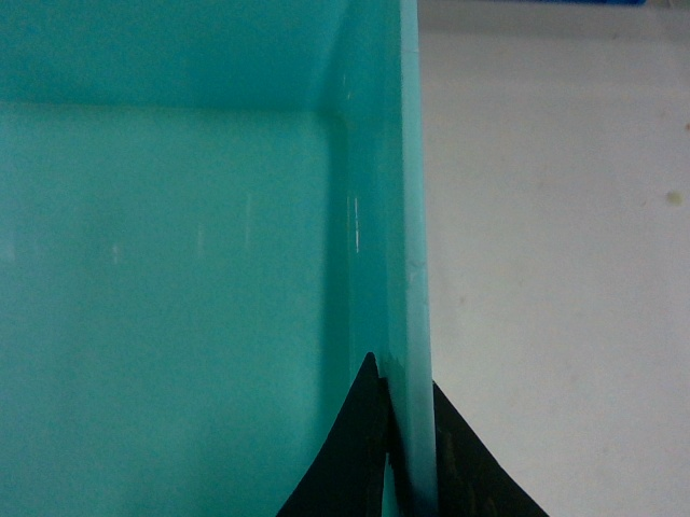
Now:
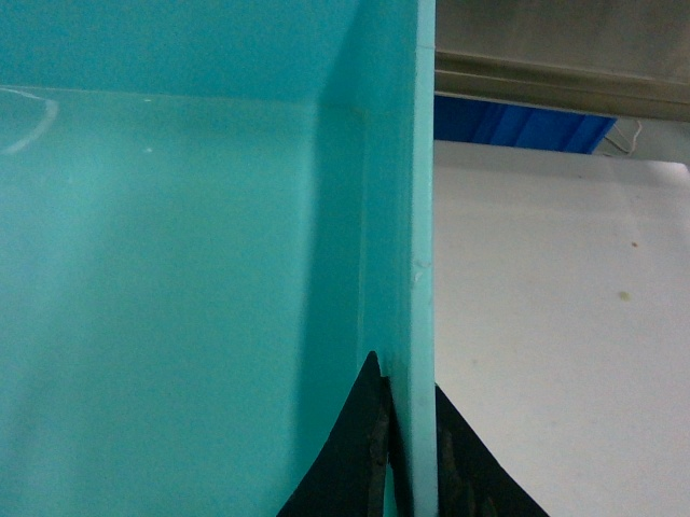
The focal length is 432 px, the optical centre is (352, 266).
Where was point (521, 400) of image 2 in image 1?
[444, 369]
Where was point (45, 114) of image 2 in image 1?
out of view
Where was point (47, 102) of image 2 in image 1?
out of view
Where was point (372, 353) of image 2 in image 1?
on the gripper
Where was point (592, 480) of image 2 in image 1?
[543, 478]
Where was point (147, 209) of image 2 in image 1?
out of view
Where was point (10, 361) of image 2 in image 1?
out of view
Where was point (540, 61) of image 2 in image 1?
out of view
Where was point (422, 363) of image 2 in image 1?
moved
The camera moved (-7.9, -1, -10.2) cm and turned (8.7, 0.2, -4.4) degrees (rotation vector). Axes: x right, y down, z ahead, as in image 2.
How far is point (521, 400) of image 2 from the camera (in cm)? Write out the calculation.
Match in image 1: (444, 369)
Lens distortion: small
Without the rotation = (444, 369) rotated by (-8.7, -0.2, 4.4) degrees = (436, 449)
Disparity in x = 436 − 521 = -85 px
Pixels from centre = 436 − 352 = 84 px
Depth = (focal length × move right − pixels from centre × move ahead) / disparity = (432 × (-7.9) − 84 × (-10.2)) / (-85) = (-3412.8 − (-856.8)) / (-85) = -2556 / (-85) = 30.1 cm
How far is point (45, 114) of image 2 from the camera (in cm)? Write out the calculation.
Match in image 1: out of view, so can't triangulate
Depth by eye ≈ 19.1 cm
